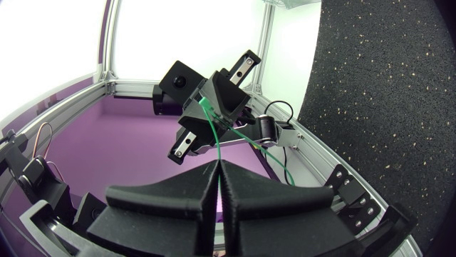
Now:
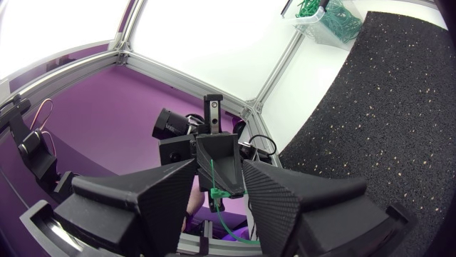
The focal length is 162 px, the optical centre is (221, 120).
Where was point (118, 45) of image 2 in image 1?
[102, 76]
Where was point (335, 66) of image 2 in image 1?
[313, 19]
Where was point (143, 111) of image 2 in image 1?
[145, 141]
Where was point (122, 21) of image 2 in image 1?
[99, 51]
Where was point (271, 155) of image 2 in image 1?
[291, 122]
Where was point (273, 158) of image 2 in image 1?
[294, 124]
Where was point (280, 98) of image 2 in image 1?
[275, 71]
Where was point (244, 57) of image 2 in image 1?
[227, 47]
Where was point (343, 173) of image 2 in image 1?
[366, 101]
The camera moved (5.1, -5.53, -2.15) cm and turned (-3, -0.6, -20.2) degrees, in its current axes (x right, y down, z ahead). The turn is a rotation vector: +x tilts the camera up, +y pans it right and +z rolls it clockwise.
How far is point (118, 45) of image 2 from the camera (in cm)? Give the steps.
Match in image 1: (102, 76)
Lens distortion: too large to triangulate
Depth ≈ 60.5 cm
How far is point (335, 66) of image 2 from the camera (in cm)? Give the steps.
Match in image 1: (313, 19)
Lens distortion: too large to triangulate
Depth ≈ 39.4 cm
